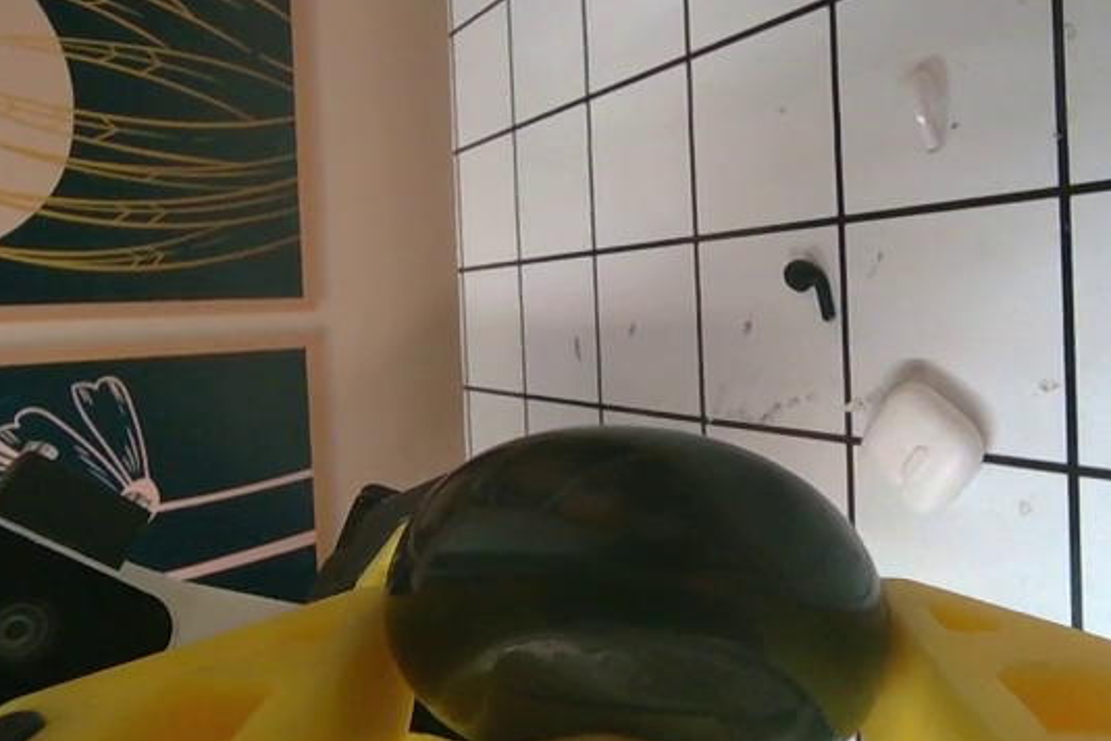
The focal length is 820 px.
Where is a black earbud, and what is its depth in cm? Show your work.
Pixel: (802, 275)
Opposite edges: (790, 263), (835, 305)
Size in pixels = √((835 - 790)² + (305 - 263)²) = 62 px
True size ≈ 2.9 cm
Depth = focal length · true size / size in pixels = 820 · 2.9 / 62 = 38.4 cm
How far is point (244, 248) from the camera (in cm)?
68.1
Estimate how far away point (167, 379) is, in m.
0.647
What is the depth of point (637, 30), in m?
0.487
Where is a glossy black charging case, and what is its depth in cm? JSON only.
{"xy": [635, 596], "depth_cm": 7.1}
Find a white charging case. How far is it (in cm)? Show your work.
Pixel: (924, 444)
Opposite edges: (880, 401), (963, 485)
Size in pixels = √((963 - 880)² + (485 - 401)²) = 118 px
True size ≈ 4.7 cm
Depth = focal length · true size / size in pixels = 820 · 4.7 / 118 = 32.7 cm
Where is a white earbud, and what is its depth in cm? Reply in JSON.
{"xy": [926, 103], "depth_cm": 33.4}
